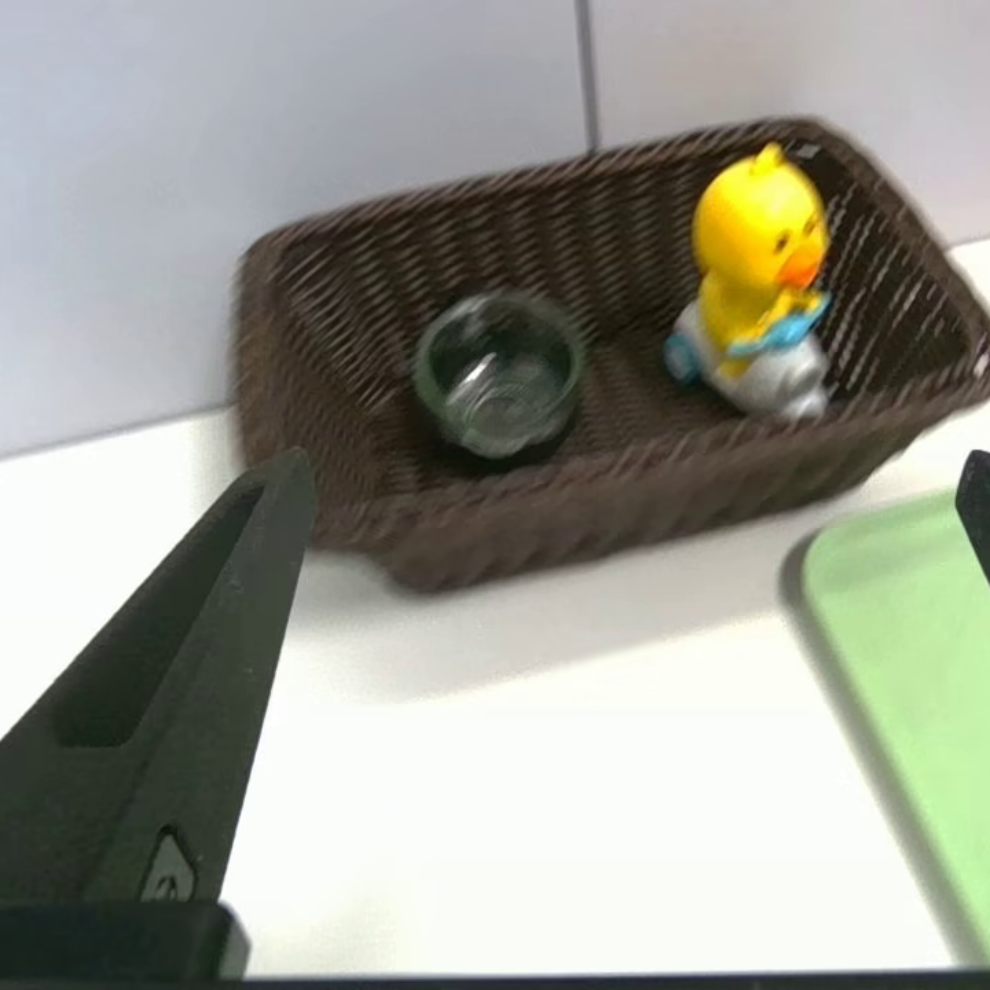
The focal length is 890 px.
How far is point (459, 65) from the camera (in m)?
0.400
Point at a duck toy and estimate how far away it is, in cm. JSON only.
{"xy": [741, 345], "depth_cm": 40.9}
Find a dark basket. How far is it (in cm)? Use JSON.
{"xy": [667, 469], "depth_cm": 32.1}
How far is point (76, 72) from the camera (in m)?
0.364
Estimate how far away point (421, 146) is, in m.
0.425
